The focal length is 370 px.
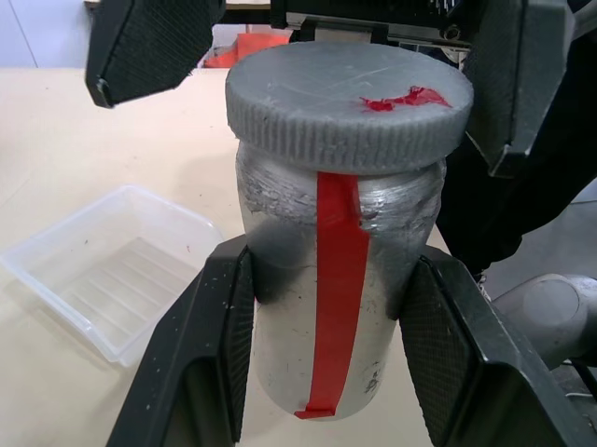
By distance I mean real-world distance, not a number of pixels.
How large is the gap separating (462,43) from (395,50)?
3.7 centimetres

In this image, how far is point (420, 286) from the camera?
80 millimetres

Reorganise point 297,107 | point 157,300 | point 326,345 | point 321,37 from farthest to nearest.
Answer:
1. point 157,300
2. point 321,37
3. point 326,345
4. point 297,107

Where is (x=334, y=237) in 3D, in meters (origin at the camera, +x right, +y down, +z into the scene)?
(0.006, 0.003, 0.067)

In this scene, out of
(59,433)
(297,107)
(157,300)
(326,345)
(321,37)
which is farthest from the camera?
(157,300)

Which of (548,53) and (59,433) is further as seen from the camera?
(59,433)

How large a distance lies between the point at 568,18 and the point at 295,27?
0.252 ft

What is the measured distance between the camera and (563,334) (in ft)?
1.03

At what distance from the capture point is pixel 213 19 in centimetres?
9.5

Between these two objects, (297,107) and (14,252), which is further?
(14,252)

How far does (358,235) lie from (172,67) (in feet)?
0.19

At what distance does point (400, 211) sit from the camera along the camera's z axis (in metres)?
0.07

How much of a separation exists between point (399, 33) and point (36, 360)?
0.26 meters

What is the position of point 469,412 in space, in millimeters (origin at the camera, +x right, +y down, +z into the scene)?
(29, 33, 62)

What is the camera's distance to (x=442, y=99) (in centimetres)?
6.4

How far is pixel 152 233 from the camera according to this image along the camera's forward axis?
308 millimetres

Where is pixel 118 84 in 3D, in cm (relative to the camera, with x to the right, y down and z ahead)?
(-3.4, -2.6, 6.8)

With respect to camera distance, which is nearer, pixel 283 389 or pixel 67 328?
pixel 283 389

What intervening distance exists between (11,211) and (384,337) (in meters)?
0.37

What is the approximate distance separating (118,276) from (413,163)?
267 millimetres

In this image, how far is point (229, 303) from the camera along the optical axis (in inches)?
2.65

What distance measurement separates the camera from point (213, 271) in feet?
0.25

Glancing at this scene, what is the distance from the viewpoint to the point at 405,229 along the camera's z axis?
0.224 ft
